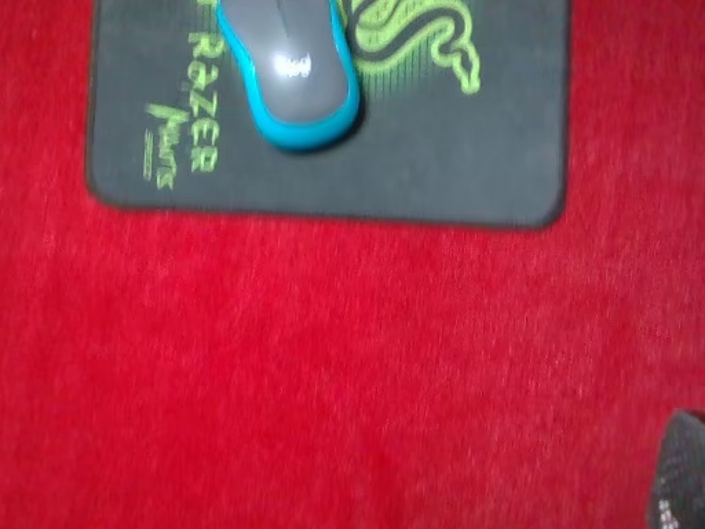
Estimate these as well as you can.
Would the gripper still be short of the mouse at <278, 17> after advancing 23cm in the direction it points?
Yes.

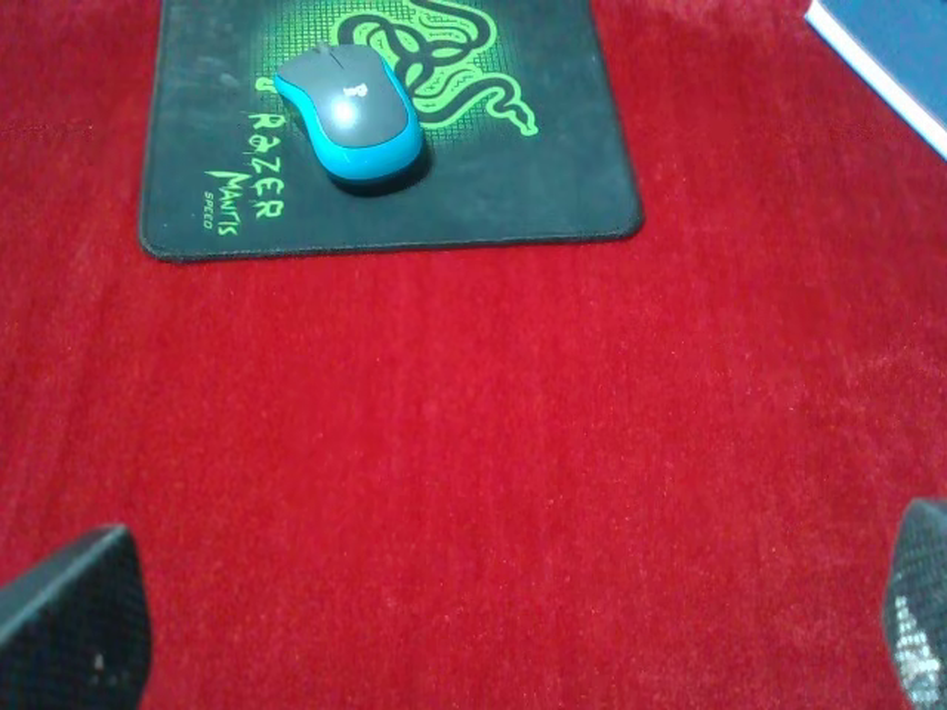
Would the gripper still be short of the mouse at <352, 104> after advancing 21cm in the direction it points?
Yes.

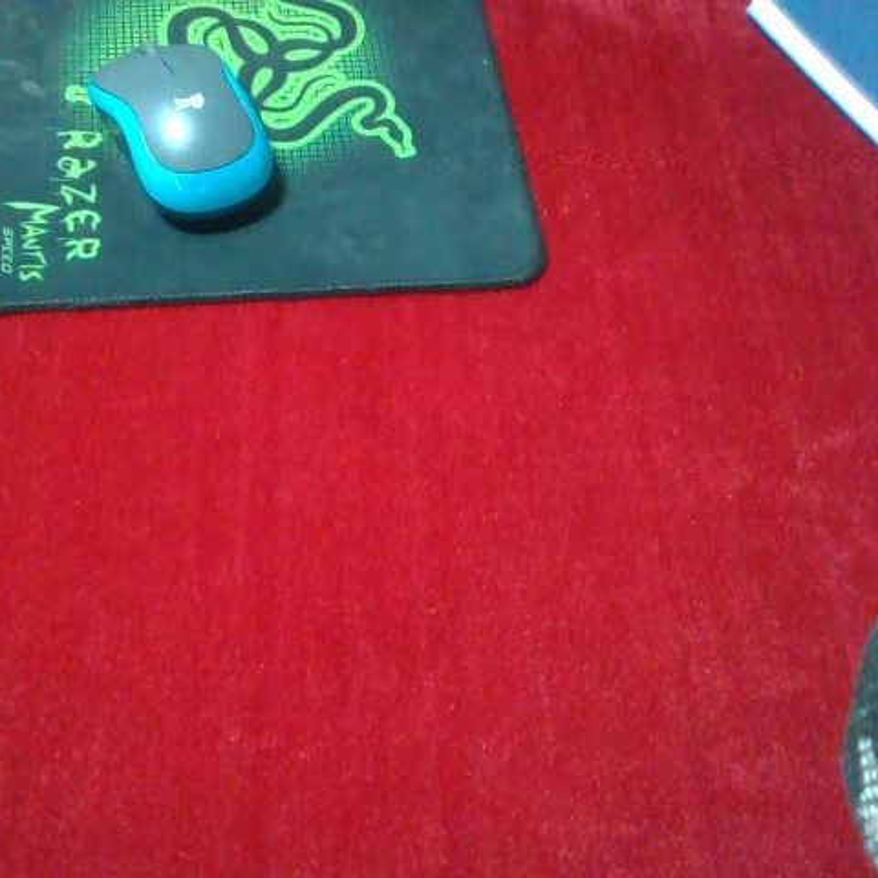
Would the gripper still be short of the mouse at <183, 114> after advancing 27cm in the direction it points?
Yes.

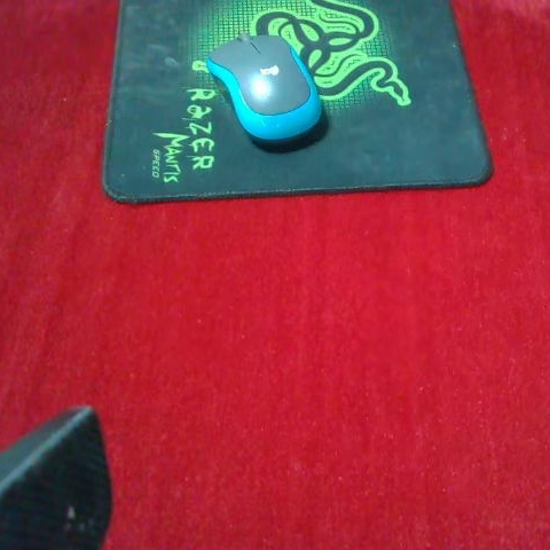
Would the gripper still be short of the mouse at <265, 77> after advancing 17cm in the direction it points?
Yes.

